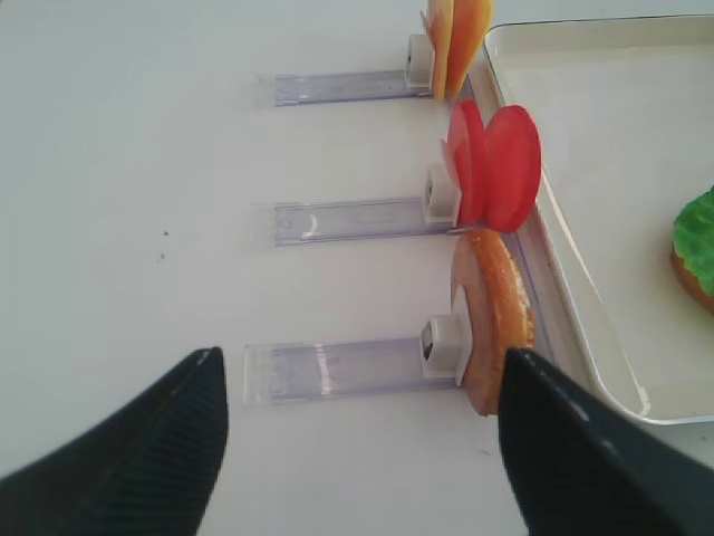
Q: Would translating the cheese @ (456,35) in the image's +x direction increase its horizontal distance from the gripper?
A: Yes.
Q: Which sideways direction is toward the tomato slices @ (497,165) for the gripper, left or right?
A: Right.
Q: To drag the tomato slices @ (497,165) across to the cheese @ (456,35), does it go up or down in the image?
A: Up.
